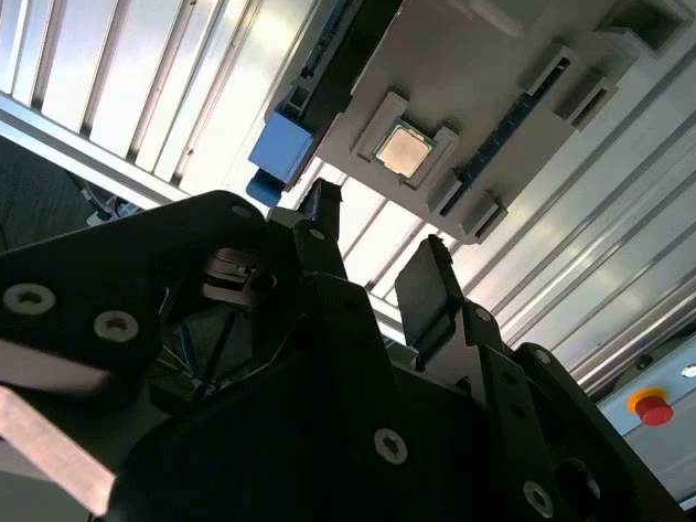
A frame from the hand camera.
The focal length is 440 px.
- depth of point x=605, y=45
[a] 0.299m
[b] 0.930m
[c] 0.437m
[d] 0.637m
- [a]
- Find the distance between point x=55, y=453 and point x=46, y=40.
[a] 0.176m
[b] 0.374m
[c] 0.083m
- [b]
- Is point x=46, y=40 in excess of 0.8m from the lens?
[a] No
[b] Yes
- [a]
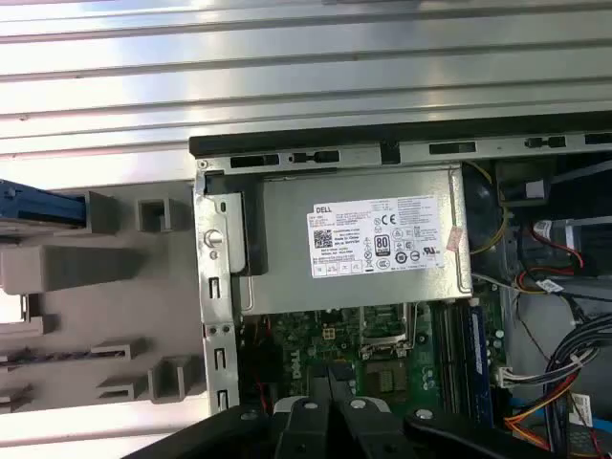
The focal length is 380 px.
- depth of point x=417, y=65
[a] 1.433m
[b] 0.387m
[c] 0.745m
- [b]
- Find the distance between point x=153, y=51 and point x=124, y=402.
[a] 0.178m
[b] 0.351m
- [b]
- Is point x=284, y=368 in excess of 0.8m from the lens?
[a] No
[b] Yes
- [a]
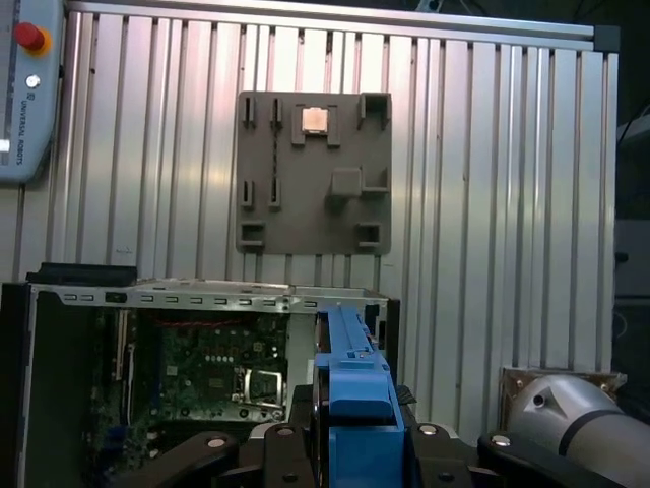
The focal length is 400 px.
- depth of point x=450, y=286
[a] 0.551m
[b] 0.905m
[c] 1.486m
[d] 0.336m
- [a]
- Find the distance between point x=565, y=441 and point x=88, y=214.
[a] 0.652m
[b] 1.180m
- [a]
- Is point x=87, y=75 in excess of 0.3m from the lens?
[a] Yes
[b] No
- [a]
